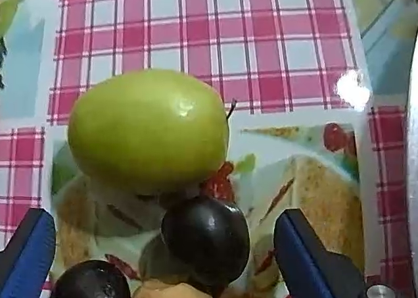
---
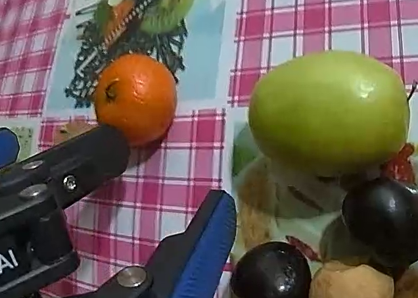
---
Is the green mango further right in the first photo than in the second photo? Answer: No
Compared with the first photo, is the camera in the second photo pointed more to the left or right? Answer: Left
